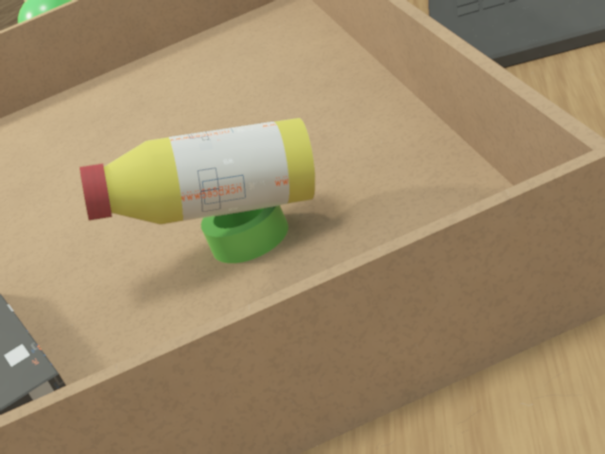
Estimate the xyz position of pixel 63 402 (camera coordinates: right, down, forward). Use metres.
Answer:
(-0.093, 0.068, 0.391)

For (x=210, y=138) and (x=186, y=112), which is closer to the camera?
(x=210, y=138)

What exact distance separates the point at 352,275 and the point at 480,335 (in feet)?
0.23

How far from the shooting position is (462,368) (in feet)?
1.42

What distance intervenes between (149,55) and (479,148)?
45.4 centimetres

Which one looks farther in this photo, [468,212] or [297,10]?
[297,10]

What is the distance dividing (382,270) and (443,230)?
29 millimetres

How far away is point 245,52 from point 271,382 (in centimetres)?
49.9

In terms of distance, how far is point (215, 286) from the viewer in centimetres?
56.2

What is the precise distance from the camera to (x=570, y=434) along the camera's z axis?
38.9 cm

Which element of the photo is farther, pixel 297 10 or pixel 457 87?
pixel 297 10

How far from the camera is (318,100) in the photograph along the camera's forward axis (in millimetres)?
726

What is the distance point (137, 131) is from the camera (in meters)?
0.79

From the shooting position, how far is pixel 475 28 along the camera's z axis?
2.347 feet

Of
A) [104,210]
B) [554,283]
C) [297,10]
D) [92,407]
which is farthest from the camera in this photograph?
[297,10]

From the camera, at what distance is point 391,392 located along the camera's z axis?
16.90 inches

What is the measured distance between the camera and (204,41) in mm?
923

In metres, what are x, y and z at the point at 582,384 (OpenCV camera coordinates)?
(0.114, 0.064, 0.409)

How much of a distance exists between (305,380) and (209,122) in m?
0.38

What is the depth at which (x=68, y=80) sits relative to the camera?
93.6 centimetres

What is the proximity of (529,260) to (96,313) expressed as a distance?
271 mm

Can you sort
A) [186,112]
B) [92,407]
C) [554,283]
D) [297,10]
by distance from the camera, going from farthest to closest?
[297,10], [186,112], [554,283], [92,407]

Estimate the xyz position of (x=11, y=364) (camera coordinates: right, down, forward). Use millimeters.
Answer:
(-141, 67, 488)
